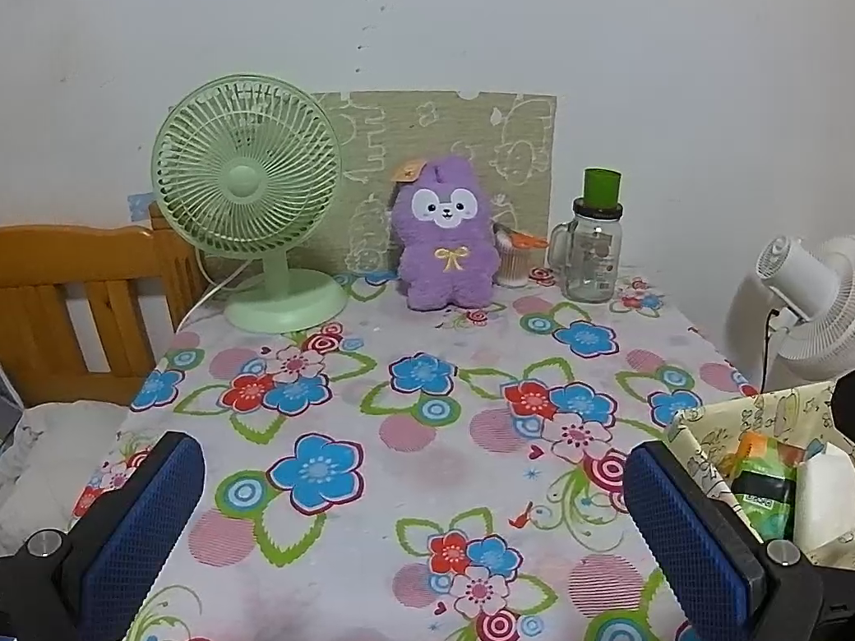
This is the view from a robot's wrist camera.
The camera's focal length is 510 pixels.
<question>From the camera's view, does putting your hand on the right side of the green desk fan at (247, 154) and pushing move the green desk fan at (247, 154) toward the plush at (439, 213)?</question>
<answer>No.</answer>
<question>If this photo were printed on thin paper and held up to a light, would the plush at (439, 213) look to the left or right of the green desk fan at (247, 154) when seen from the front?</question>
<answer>Right.</answer>
